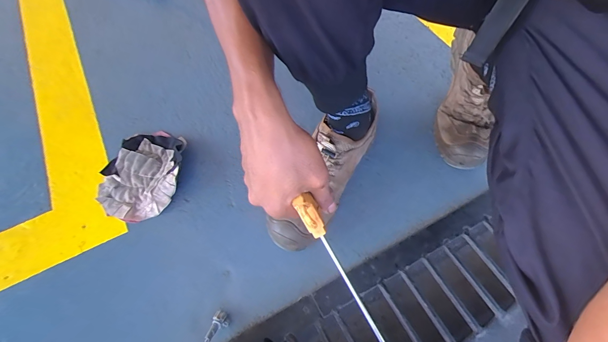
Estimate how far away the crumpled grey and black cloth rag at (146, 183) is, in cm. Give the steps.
Edges: (99, 171), (179, 171)
Physical size ≈ 14.1 cm
Size in pixels = 179 - 99 = 80 px
Focal length ≈ 300 px
Distance from the camera = focal length · physical size / size in pixels = 300 · 14.1 / 80 = 52.9 cm
